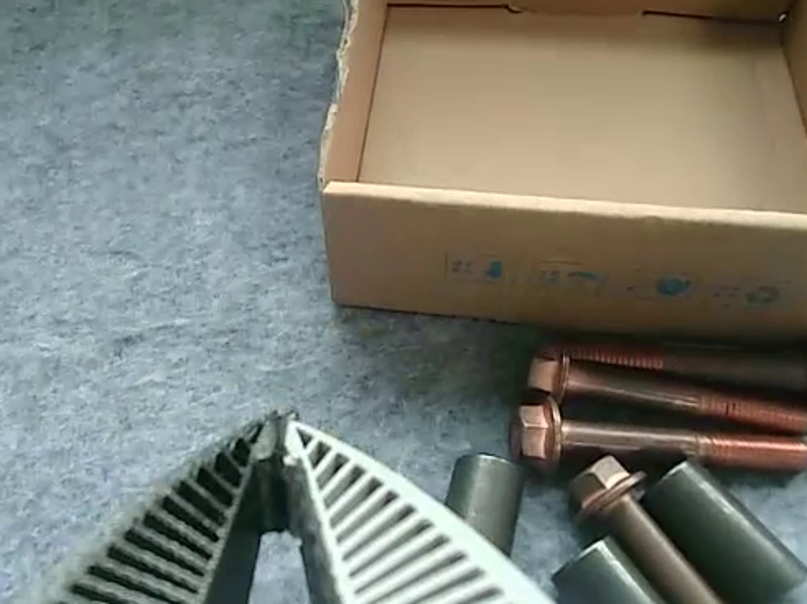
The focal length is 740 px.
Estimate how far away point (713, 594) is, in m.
0.169
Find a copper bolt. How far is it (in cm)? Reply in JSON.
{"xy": [542, 438], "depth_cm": 18.6}
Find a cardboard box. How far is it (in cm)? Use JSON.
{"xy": [587, 125], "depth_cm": 26.0}
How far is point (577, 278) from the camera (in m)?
0.196
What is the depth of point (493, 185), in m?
0.248
